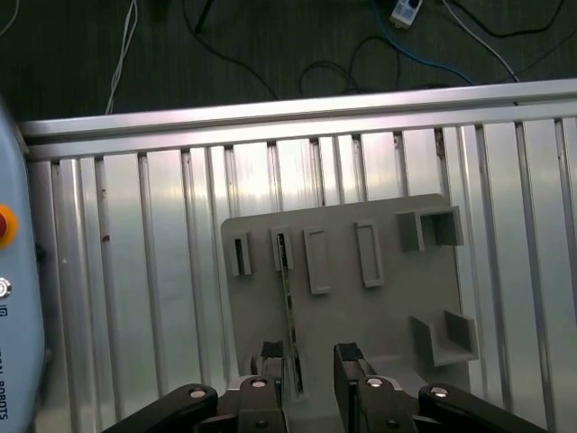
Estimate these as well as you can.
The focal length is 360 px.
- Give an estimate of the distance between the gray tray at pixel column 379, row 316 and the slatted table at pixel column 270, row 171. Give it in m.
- 0.165 metres.
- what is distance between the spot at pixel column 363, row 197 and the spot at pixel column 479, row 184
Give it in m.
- 0.113 metres.
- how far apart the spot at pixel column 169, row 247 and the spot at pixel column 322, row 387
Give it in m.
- 0.187 metres.
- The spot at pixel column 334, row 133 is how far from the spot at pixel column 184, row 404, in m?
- 0.281 metres.
